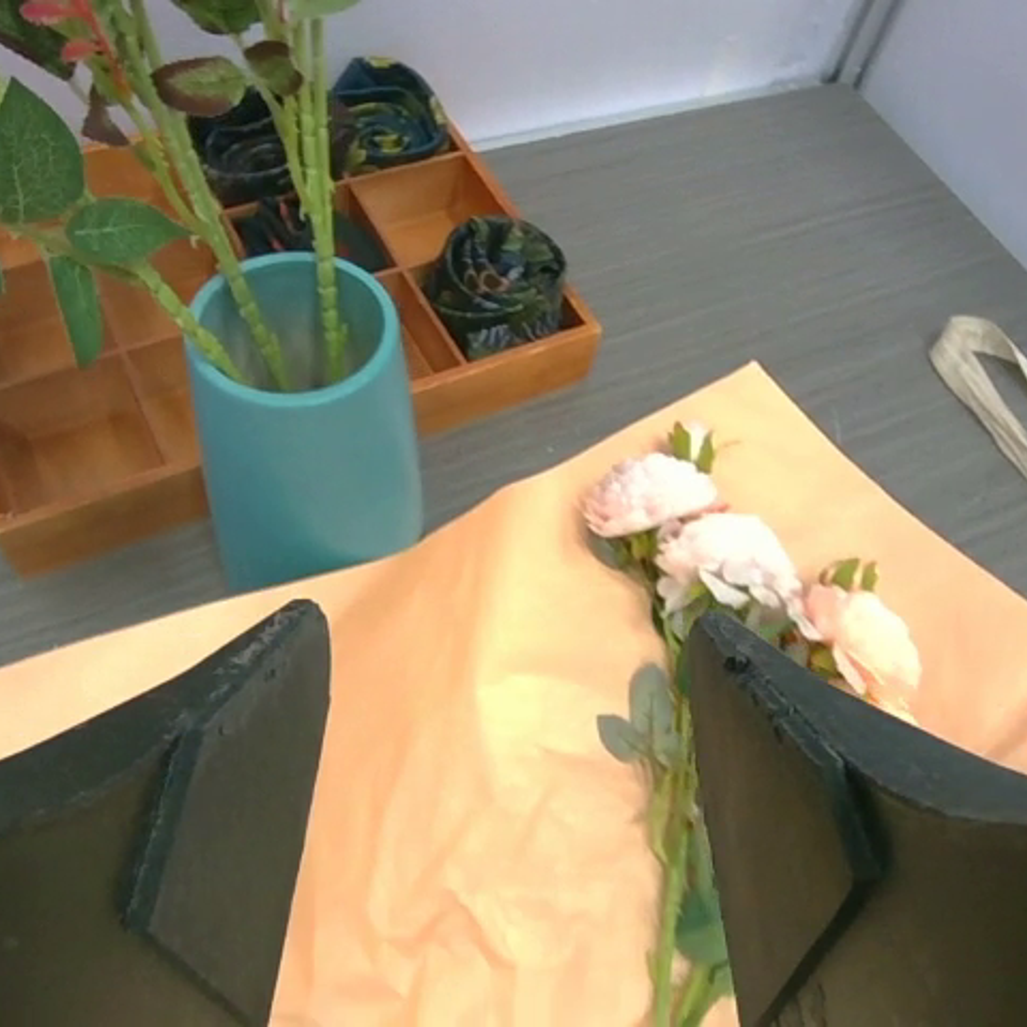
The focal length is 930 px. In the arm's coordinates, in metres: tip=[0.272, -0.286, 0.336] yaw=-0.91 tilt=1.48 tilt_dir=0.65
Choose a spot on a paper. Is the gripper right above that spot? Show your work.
Paper: pixel (478, 871)
Where the gripper would land: (413, 954)
Gap right in the image ~ 0.028 m
Gap up in the image ~ 0.038 m
Image right, in the arm's axes = (cos(yaw), sin(yaw)) = (cos(-0.91), sin(-0.91)) = (0.614, -0.790)
Image up, in the arm's axes = (-sin(yaw), cos(yaw)) = (0.790, 0.614)
Move = gap right * image right + gap up * image up = 0.028 * (0.614, -0.790) + 0.038 * (0.790, 0.614) = (0.047, 0.001) m
Target = tip + move = (0.272, -0.286) + (0.047, 0.001) = (0.319, -0.285) m
Distance to move = sqrt(0.047**2 + 0.001**2) = 0.047 m
Lined up (within 0.02 m)? 0.047 >= 0.02, so no
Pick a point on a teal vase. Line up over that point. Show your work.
Teal vase: pixel (309, 443)
Where the gripper would land: (413, 954)
Gap right in the image ~ -0.050 m
Gap up in the image ~ 0.124 m
Image right, in the arm's axes = (cos(yaw), sin(yaw)) = (cos(-0.91), sin(-0.91)) = (0.614, -0.790)
Image up, in the arm's axes = (-sin(yaw), cos(yaw)) = (0.790, 0.614)
Move = gap right * image right + gap up * image up = -0.050 * (0.614, -0.790) + 0.124 * (0.790, 0.614) = (0.067, 0.116) m
Target = tip + move = (0.272, -0.286) + (0.067, 0.116) = (0.339, -0.170) m
Distance to move = sqrt(0.067**2 + 0.116**2) = 0.134 m
Lined up already (within 0.02 m)? 0.134 >= 0.02, so no
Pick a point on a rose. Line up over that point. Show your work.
Rose: pixel (655, 491)
Where the gripper would land: (413, 954)
Gap right in the image ~ 0.113 m
Gap up in the image ~ 0.224 m
Image right, in the arm's axes = (cos(yaw), sin(yaw)) = (cos(-0.91), sin(-0.91)) = (0.614, -0.790)
Image up, in the arm's axes = (-sin(yaw), cos(yaw)) = (0.790, 0.614)
Move = gap right * image right + gap up * image up = 0.113 * (0.614, -0.790) + 0.224 * (0.790, 0.614) = (0.246, 0.048) m
Target = tip + move = (0.272, -0.286) + (0.246, 0.048) = (0.518, -0.238) m
Distance to move = sqrt(0.246**2 + 0.048**2) = 0.251 m
Lined up already (within 0.02 m)? 0.251 >= 0.02, so no
